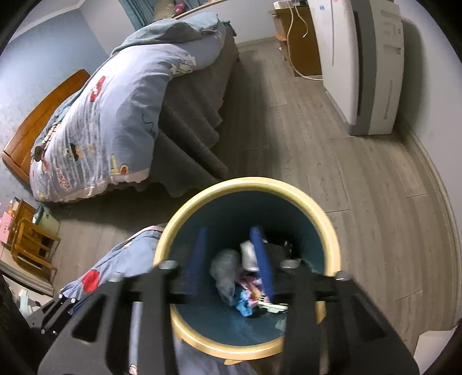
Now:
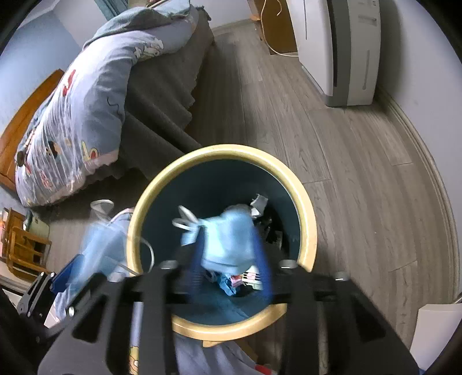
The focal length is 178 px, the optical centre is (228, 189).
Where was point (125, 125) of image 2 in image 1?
[156, 142]
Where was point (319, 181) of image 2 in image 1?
[338, 211]
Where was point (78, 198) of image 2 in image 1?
[93, 201]
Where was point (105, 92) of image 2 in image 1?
[140, 108]
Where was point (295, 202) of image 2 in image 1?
[323, 240]
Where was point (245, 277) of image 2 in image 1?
[262, 300]
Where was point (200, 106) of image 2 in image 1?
[225, 125]
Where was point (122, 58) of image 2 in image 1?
[159, 74]
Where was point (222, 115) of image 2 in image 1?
[246, 137]
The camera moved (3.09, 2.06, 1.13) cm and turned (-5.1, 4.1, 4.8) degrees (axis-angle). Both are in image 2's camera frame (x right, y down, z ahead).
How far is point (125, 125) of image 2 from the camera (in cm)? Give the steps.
Same point in image 1: (156, 142)
Lens distortion: too large to triangulate
Estimated depth ≈ 32.4 cm
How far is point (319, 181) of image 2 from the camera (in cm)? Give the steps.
Same point in image 1: (338, 211)
Lens distortion: too large to triangulate
Estimated depth ≈ 45.3 cm
